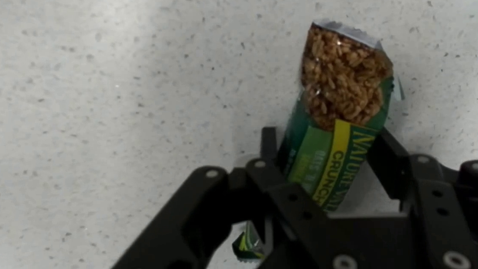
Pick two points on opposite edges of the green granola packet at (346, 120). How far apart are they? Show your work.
Real size ≈ 3.9 cm
Edges: (293, 107), (381, 129)
Size in the image = √((381 - 293)² + (129 - 107)²) = 91 px
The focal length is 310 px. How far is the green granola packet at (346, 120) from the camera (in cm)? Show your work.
Depth = focal length · real size / size in the image = 310 · 3.9 / 91 = 13.3 cm
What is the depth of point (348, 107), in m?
0.133
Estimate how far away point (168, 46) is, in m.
0.143
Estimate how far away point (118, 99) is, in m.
0.149
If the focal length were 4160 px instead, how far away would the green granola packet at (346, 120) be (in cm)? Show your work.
Depth = focal length · real size / size in the image = 4160 · 3.9 / 91 = 178.3 cm
